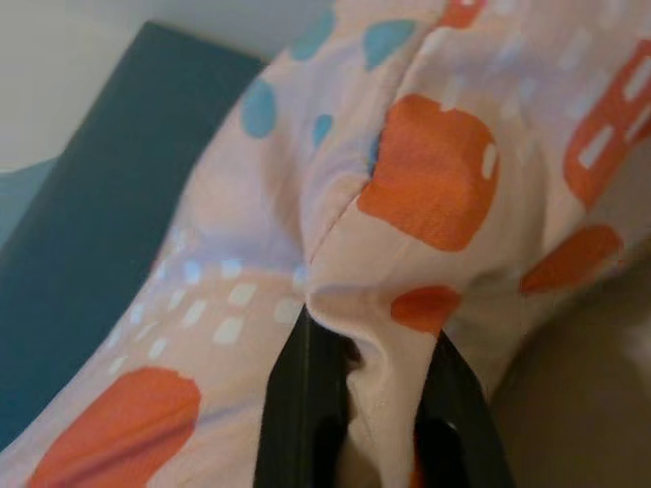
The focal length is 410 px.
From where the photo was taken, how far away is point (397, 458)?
0.212ft

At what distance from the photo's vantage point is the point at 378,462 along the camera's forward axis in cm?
6.4

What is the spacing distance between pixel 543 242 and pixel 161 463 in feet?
0.351

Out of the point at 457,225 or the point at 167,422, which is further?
the point at 167,422

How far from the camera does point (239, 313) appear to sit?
119 millimetres

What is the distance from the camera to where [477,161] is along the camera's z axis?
0.254 ft

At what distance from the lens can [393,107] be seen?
0.085 m

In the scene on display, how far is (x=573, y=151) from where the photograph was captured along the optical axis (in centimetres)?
9.2

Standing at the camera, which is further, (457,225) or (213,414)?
(213,414)

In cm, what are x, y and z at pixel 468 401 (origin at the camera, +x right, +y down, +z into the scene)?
(2.3, 2.6, 6.6)

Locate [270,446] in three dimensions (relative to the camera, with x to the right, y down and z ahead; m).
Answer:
(-0.008, 0.031, 0.061)

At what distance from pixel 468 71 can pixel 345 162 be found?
0.033m

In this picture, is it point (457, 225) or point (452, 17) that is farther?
point (452, 17)

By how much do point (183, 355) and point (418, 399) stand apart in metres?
0.077

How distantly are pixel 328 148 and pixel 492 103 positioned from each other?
0.118ft

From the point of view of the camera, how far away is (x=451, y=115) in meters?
0.084

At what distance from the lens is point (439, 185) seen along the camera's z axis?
0.075 m

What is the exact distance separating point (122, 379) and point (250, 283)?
0.047 metres

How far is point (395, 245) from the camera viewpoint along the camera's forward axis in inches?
2.94

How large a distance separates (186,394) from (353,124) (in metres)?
0.079

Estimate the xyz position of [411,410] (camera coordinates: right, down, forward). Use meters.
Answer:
(0.015, 0.029, 0.068)
